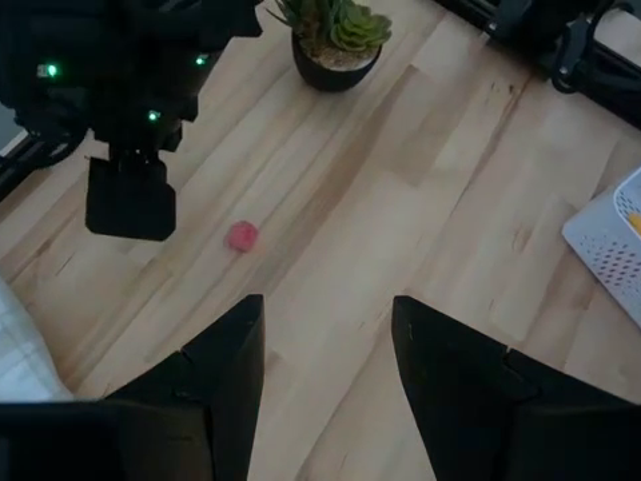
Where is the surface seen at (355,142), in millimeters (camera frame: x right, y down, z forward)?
(40, -115, 511)

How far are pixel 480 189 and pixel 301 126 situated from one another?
0.223 meters

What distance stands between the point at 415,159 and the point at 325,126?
114 mm

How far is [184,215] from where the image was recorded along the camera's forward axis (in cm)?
44.1

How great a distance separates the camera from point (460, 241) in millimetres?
496

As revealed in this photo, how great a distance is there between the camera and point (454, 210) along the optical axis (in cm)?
50.8

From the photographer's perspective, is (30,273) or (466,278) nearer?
(30,273)

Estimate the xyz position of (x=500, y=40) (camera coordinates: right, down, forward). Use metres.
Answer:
(0.236, -0.264, 0.588)

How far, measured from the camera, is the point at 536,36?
573 millimetres

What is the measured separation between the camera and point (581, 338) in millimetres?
488

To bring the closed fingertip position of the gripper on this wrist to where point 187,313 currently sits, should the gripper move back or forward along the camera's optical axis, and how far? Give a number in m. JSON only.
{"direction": "forward", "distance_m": 0.301}

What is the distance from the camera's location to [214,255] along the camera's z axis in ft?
1.424

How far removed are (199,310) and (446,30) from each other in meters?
0.489

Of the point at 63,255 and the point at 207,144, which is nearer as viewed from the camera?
the point at 63,255

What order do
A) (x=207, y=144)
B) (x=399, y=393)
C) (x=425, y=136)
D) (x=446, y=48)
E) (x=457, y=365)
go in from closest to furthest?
(x=457, y=365)
(x=399, y=393)
(x=207, y=144)
(x=425, y=136)
(x=446, y=48)

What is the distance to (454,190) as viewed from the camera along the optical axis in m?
0.516

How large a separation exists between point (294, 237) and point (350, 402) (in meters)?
0.174

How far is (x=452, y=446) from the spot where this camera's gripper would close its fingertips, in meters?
0.041

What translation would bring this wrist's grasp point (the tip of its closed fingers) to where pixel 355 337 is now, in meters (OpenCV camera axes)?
(0.032, 0.077, 0.328)

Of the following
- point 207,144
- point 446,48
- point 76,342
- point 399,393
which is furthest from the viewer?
point 446,48

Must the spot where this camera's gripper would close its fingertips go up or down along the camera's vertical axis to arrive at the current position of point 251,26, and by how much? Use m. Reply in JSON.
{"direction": "up", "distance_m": 0.153}

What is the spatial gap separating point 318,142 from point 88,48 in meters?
0.313

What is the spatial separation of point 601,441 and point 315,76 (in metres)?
0.488

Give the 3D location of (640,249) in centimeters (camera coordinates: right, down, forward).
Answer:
(31.0, 0.8, 43.9)

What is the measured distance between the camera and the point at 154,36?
228 millimetres

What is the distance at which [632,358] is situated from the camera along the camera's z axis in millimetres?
491
